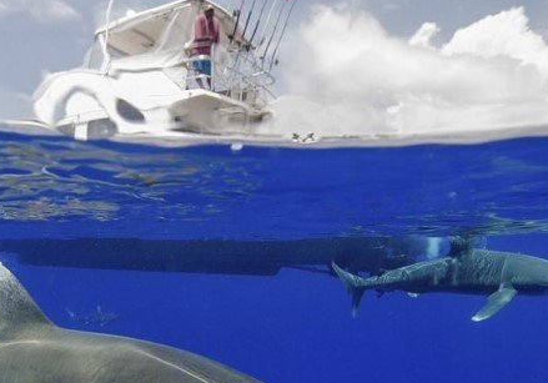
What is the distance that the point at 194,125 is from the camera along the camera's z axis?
439 inches

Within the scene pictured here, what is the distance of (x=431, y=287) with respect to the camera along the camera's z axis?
452 inches

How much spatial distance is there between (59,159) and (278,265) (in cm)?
662

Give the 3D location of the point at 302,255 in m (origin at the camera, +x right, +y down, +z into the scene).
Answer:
(0.79, 1.77, 15.21)

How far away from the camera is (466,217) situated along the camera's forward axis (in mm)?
19412

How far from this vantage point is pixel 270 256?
1576 centimetres

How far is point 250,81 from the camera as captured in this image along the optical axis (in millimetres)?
11452

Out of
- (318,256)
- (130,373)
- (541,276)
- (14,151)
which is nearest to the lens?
(130,373)

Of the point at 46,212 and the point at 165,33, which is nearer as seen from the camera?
the point at 165,33

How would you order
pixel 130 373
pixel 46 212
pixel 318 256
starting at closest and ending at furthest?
1. pixel 130 373
2. pixel 318 256
3. pixel 46 212

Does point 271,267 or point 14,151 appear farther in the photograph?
point 271,267

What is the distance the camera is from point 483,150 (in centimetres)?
1240

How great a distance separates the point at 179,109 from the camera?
10773 millimetres

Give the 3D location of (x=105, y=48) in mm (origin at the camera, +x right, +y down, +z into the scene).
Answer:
(-3337, -2842, 10774)

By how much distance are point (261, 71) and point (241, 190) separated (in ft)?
18.4

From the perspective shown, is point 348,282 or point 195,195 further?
point 195,195

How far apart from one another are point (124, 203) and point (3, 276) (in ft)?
34.3

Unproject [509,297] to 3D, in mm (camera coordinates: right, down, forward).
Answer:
(4298, 1935, 10093)

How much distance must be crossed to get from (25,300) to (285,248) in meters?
8.77

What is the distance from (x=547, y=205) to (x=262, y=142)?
1148 cm

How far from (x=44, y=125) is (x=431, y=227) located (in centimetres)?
1504

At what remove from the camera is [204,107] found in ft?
35.4

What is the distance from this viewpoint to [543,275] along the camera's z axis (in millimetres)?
10479
